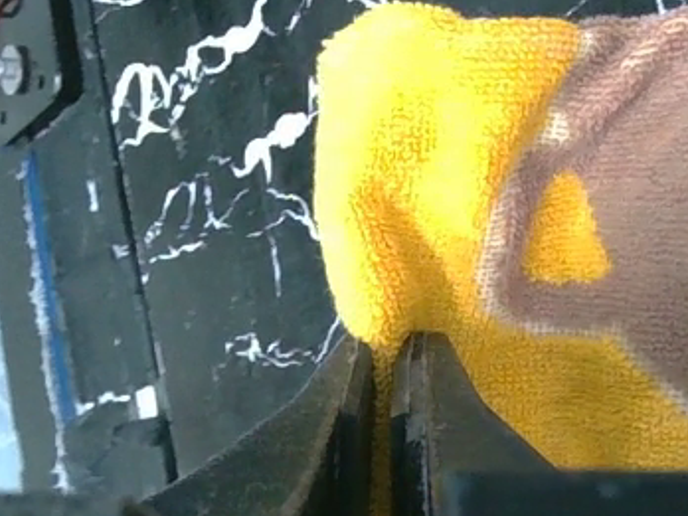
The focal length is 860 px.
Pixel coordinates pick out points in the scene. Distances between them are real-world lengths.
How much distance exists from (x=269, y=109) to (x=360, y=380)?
0.437ft

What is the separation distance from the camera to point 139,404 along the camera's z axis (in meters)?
0.308

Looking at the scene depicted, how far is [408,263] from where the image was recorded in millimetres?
138

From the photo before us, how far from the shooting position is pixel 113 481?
0.323m

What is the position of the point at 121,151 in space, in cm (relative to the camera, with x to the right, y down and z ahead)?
(-7.6, -3.7, 30.7)

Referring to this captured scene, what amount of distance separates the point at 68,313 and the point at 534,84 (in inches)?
10.09

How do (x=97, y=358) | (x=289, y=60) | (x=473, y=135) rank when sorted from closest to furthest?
1. (x=473, y=135)
2. (x=289, y=60)
3. (x=97, y=358)

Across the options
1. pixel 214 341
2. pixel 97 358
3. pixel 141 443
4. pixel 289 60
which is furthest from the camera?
pixel 97 358

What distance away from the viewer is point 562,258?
0.478 ft

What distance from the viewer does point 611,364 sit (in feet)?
0.472

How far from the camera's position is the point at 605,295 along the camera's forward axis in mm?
143

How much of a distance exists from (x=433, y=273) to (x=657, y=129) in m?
0.043

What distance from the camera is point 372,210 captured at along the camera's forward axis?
13.6 centimetres

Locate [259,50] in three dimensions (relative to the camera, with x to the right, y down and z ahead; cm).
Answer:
(-2.3, -5.8, 24.1)

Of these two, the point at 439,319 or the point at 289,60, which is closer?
the point at 439,319

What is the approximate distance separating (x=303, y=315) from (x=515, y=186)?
0.337 feet

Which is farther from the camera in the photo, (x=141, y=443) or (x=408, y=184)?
(x=141, y=443)

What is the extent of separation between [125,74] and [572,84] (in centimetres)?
19.8

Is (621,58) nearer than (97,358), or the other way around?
(621,58)

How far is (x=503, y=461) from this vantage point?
86 mm

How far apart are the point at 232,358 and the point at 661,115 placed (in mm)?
161

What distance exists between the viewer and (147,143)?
0.290 metres

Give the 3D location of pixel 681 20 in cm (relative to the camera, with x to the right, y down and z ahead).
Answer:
(5.4, -3.8, 13.1)
